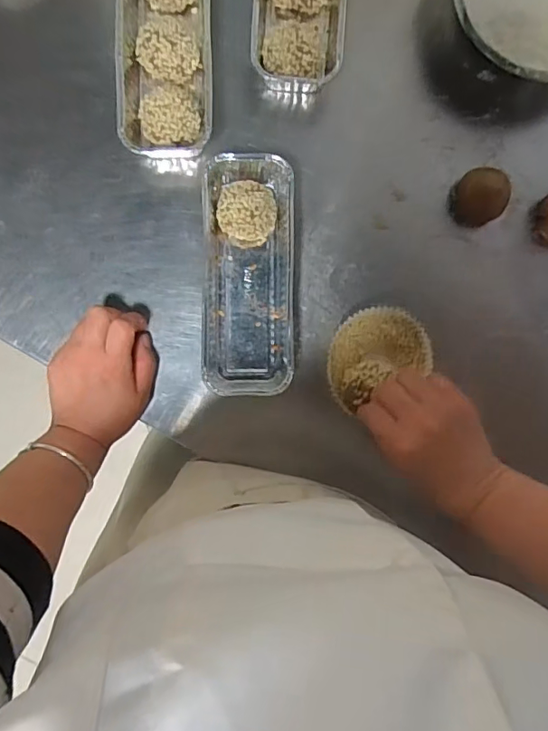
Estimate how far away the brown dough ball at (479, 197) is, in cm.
47.5
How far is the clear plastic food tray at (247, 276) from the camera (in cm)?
45.6
